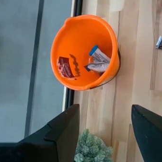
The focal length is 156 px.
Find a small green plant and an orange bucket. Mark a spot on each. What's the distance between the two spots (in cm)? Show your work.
Small green plant: at (90, 153), depth ≈ 35.4 cm
Orange bucket: at (81, 49), depth ≈ 44.1 cm
Offset across the image ≈ 25.8 cm
Depth offset = 44.1 - 35.4 = 8.7 cm
Straight-line distance = sqrt(offset across the image^2 + depth offset^2) = sqrt(25.8^2 + 8.7^2) = 27.2 cm
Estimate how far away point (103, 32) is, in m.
0.381
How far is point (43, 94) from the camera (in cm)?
167.0
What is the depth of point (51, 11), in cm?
167.2
